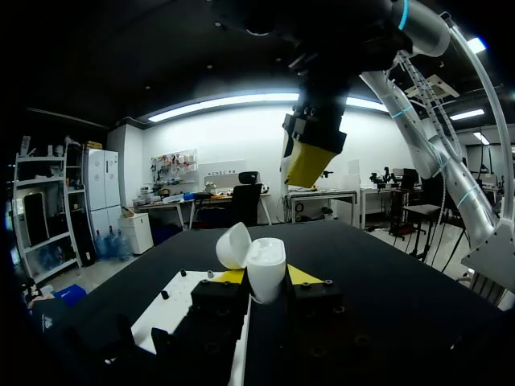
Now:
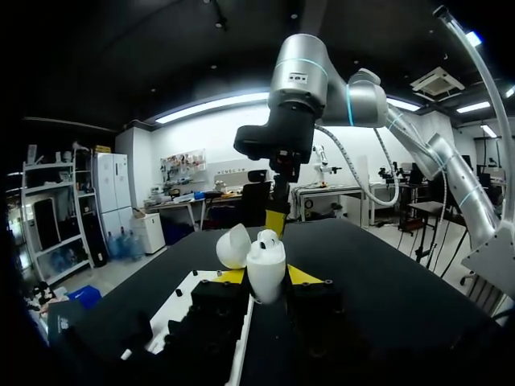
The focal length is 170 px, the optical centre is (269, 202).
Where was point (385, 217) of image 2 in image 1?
[375, 222]
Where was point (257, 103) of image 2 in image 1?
[252, 104]
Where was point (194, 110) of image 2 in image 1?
[188, 109]
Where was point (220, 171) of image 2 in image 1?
[211, 172]
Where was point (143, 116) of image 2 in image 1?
[136, 113]
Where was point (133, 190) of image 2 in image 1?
[123, 189]
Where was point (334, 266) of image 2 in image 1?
[335, 266]
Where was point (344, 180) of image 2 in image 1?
[335, 184]
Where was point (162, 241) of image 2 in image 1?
[151, 242]
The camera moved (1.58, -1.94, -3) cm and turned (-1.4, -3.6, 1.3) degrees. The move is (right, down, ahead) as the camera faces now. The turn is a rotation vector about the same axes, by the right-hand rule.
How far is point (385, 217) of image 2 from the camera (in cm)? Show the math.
Match in image 1: (375, 222)
Lens distortion: too large to triangulate
Estimated depth ≈ 287.9 cm
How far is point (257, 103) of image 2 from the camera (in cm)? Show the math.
Match in image 1: (252, 104)
Lens distortion: too large to triangulate
Estimated depth ≈ 294.5 cm
